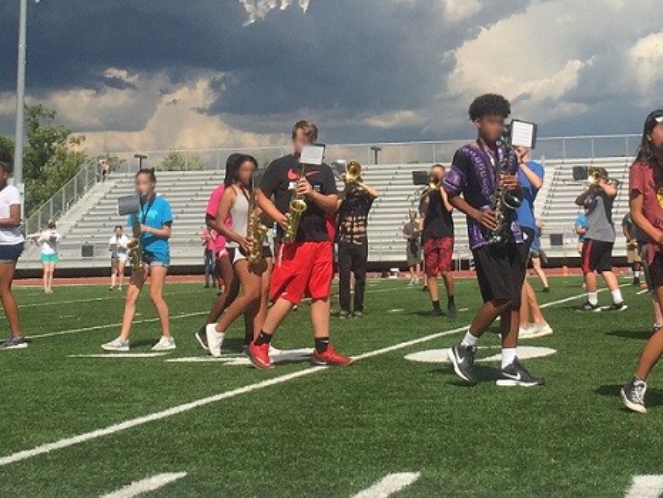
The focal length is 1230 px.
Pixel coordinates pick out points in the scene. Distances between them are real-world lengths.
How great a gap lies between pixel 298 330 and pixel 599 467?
9.27 metres

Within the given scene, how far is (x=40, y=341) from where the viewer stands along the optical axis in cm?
1374

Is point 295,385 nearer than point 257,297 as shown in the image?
Yes

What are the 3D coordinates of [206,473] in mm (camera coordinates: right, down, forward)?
(-555, 997, 5554)

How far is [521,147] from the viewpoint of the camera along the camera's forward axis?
8519 mm

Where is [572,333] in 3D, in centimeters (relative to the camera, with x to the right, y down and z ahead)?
(252, 88, 1274)

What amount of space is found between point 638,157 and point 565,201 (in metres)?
40.5

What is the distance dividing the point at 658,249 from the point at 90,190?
4923 cm

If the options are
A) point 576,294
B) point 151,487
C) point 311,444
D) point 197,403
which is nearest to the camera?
point 151,487

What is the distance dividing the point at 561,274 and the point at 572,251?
7021 millimetres

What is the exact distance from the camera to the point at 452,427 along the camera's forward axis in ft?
21.7

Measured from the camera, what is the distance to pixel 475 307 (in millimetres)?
18288

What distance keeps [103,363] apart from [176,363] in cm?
68

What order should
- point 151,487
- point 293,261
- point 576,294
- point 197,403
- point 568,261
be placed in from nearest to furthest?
point 151,487 < point 197,403 < point 293,261 < point 576,294 < point 568,261

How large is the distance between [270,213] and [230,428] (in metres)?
3.18

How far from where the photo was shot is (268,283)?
10870 mm

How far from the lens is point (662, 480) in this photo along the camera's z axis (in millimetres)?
5043

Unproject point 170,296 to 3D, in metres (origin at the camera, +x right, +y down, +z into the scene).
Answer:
(-3.45, 1.01, 26.89)

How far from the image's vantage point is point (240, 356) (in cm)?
1125

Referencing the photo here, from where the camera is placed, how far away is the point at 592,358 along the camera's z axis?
1005 centimetres

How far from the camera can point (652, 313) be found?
50.6 ft

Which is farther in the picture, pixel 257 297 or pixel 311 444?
pixel 257 297

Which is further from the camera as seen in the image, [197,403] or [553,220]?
[553,220]
